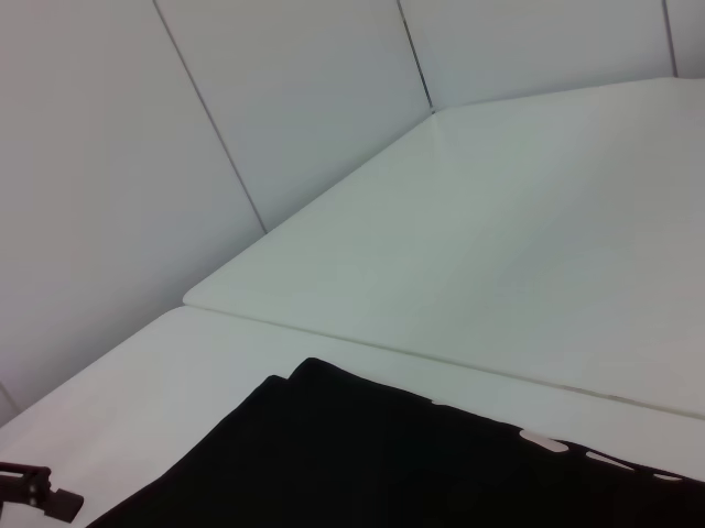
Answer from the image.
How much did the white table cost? The photo can't tell me that.
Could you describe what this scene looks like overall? The view is tilted and shows plain white surfaces meeting at a seam, with pale panels split by thin dark lines behind them. A large, very dark shape with a few light slots near its edge fills much of the bottom, and a small dark piece pokes in at the lower left corner.
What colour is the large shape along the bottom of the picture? Black.
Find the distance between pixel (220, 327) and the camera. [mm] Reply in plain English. About 732 mm.
